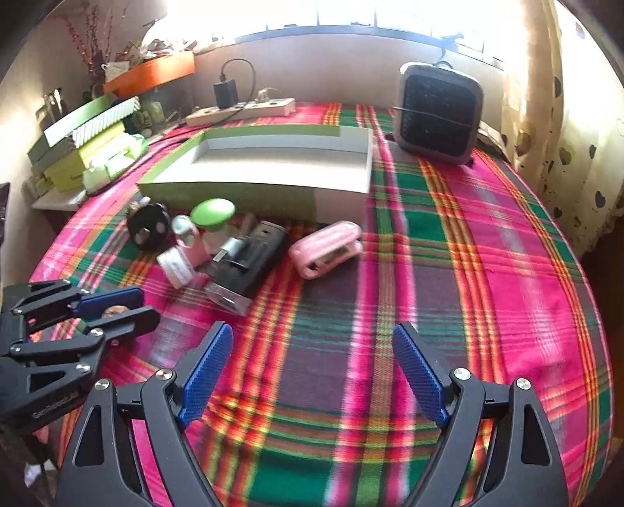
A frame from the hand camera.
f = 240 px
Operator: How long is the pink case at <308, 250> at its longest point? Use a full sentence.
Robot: Tip to tip, the pink case at <308, 250> measures about 4.7 cm.
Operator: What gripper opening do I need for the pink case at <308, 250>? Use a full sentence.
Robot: The real width of the pink case at <308, 250> is roughly 2.5 cm.
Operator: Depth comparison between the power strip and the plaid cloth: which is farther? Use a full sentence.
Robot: Comparing the power strip with the plaid cloth, the object at greater depth is the power strip.
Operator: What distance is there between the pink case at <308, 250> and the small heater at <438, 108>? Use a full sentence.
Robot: The small heater at <438, 108> lies at a distance from the pink case at <308, 250> of about 24.9 cm.
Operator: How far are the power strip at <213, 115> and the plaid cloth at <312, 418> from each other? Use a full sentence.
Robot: The distance of the power strip at <213, 115> from the plaid cloth at <312, 418> is about 56.1 cm.
